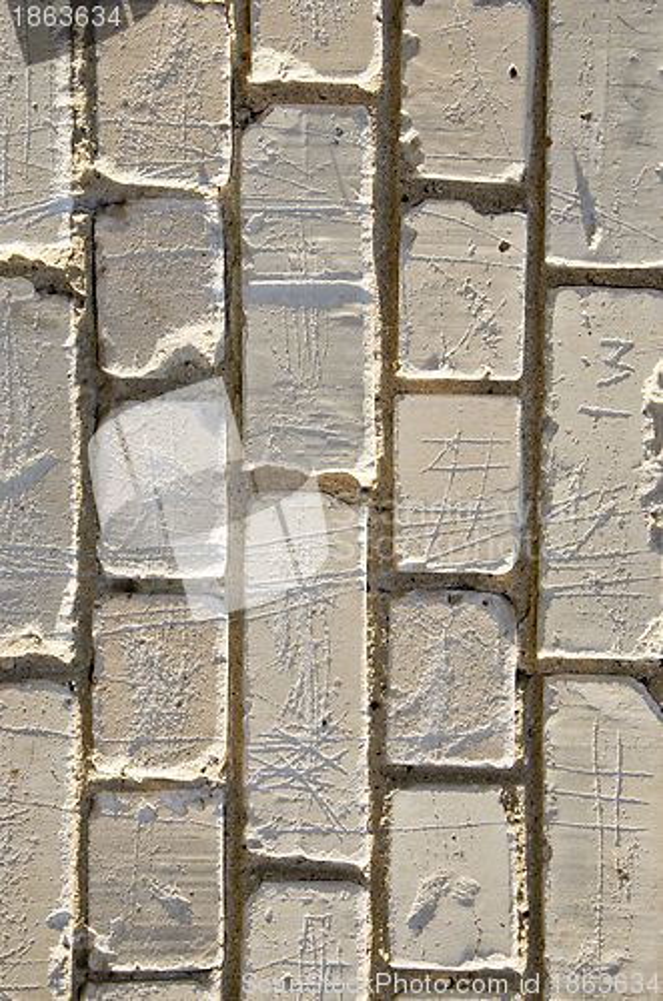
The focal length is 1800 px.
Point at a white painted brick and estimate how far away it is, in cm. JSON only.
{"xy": [307, 289], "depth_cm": 124.4}
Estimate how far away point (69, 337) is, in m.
1.24
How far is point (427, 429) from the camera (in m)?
1.25
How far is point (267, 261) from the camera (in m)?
1.24
